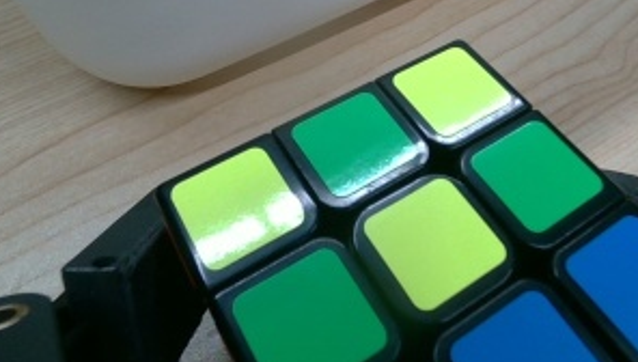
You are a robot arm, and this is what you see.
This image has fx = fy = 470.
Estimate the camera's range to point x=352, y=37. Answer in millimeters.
In this image, the depth of point x=352, y=37 is roughly 158mm.
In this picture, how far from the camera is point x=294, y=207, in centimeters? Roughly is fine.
From the viewpoint of this photo, point x=294, y=207 is 6cm away.
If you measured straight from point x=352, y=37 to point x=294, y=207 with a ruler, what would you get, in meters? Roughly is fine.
From point x=352, y=37 to point x=294, y=207 it is 0.11m.
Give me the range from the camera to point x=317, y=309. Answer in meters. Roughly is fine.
The distance from the camera to point x=317, y=309 is 0.06m.
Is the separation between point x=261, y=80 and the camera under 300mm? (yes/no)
Yes.
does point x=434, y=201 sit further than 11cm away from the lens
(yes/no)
No.
